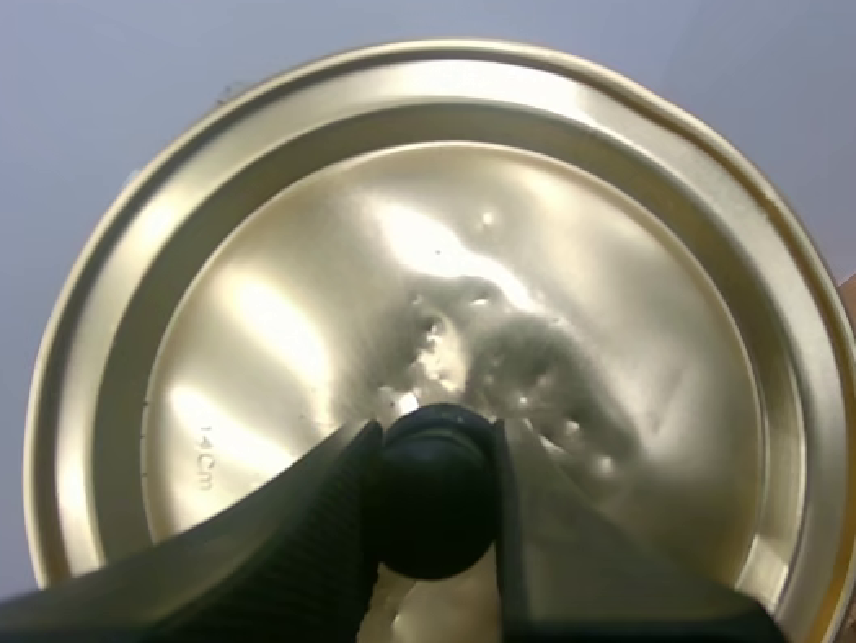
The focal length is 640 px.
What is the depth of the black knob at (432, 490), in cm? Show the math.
True size ≈ 3.4 cm
Edge pixels: (432, 405), (432, 580)
Size in pixels = 580 - 405 = 175 px
Depth = focal length · true size / size in pixels = 640 · 3.4 / 175 = 12.4 cm
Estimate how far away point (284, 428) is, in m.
0.15
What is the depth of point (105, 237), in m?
0.14
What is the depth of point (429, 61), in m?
0.15
